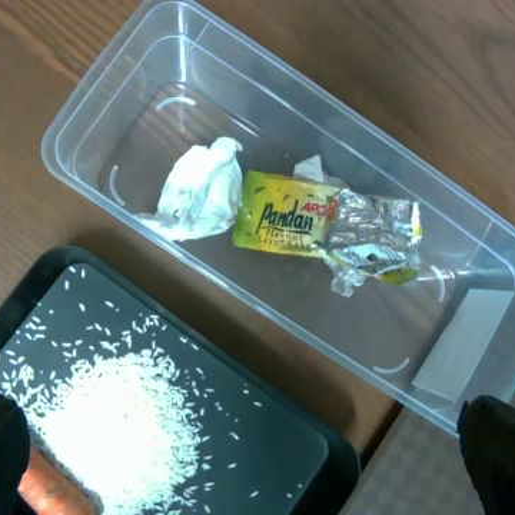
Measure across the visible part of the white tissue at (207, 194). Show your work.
Real span ≈ 5.5 cm
Opposite edges: (172, 169), (235, 215)
Span in the image = √((235 - 172)² + (215 - 169)²) = 78 px
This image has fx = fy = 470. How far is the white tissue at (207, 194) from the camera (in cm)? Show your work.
Depth = focal length × real span / span in the image = 470 × 5.5 / 78 = 33.1 cm
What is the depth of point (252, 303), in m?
0.294
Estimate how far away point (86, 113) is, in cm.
27.2
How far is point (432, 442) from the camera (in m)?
0.379
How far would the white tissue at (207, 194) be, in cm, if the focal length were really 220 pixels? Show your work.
Depth = focal length × real span / span in the image = 220 × 5.5 / 78 = 15.5 cm
